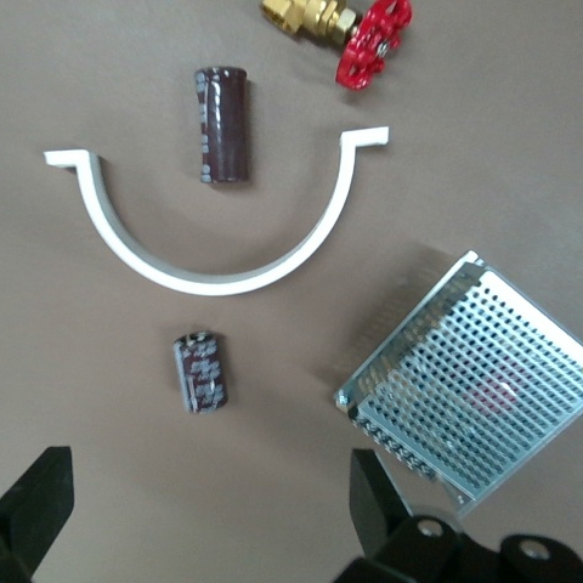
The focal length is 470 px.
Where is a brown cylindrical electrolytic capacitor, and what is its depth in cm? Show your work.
Position in the image: (219, 84)
Edge pixels: (220, 67), (223, 181)
Apparent span = sqrt((223 - 220)^2 + (181 - 67)^2) = 114 px
Real span: about 6.1 cm
Depth = focal length * real span / apparent span = 470 * 6.1 / 114 = 25.1 cm
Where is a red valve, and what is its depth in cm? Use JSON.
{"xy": [362, 61], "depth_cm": 23.3}
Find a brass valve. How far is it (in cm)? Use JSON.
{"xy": [329, 21], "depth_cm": 24.4}
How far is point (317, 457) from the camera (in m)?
0.334
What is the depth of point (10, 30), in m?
0.283
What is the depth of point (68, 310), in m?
0.325
